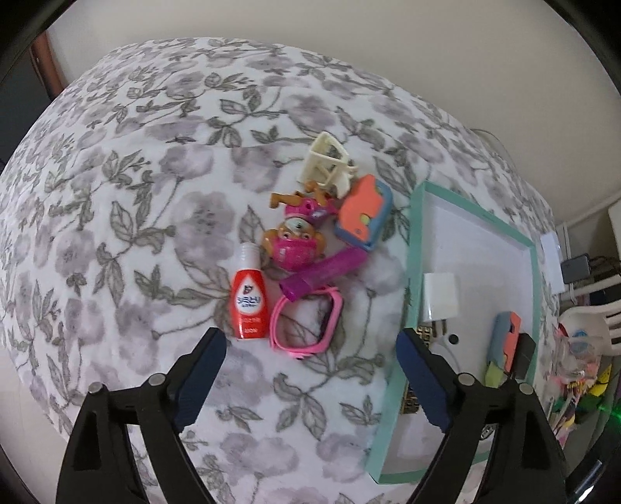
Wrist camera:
[request] Pick the nearer of the surface at (402, 412) and the surface at (193, 92).
(A) the surface at (402, 412)
(B) the surface at (193, 92)
[reply] (A)
[request] Pick the nearer of the surface at (133, 308) and the surface at (170, 152).
(A) the surface at (170, 152)
(B) the surface at (133, 308)
[reply] (B)
[request] the camera and the surface at (325, 170) less than 0.1 m apart?
(A) Yes
(B) No
[reply] (B)
[request] What is the depth value of the surface at (230, 252)?
(A) 0.20 m
(B) 0.39 m
[reply] (A)
[request] camera to the surface at (191, 130) distance pls
(A) 0.22 m
(B) 0.38 m
[reply] (A)
[request] How far is the surface at (230, 252) to the surface at (191, 130)?
(A) 0.16 m
(B) 0.24 m
[reply] (A)
[request] Taking depth into account, what's the distance between the surface at (402, 412) and the surface at (193, 92)?
(A) 2.51 m
(B) 1.42 m
(C) 0.45 m
(D) 0.80 m
[reply] (C)
[request] Give an estimate of the distance between the surface at (133, 308) and the surface at (325, 170).
(A) 0.21 m
(B) 0.11 m
(C) 0.06 m
(D) 0.40 m
[reply] (A)
